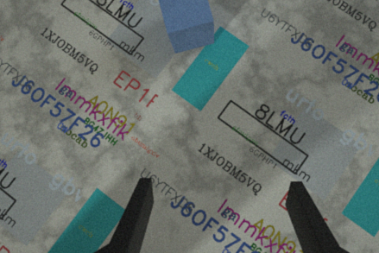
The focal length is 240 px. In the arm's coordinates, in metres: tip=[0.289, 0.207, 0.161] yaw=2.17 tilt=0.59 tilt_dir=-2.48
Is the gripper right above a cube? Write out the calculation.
Cube: at (186, 15)
Spot straight below the gripper: (218, 179)
Error right in the image ≈ -0.030 m
Error up in the image ≈ 0.139 m
Image right, in the arm's axes = (cos(yaw), sin(yaw)) = (cos(2.17), sin(2.17)) = (-0.564, 0.826)
Image up, in the arm's axes = (-sin(yaw), cos(yaw)) = (-0.826, -0.564)
Move = error right × image right + error up × image up = -0.030 × (-0.564, 0.826) + 0.139 × (-0.826, -0.564) = (-0.098, -0.103) m
New position = tip + move = (0.289, 0.207) + (-0.098, -0.103) = (0.191, 0.104) m
Distance to move = √((-0.098)² + (-0.103)²) = 0.142 m
Lined up (within 0.02 m)? 0.142 ≥ 0.02, so no
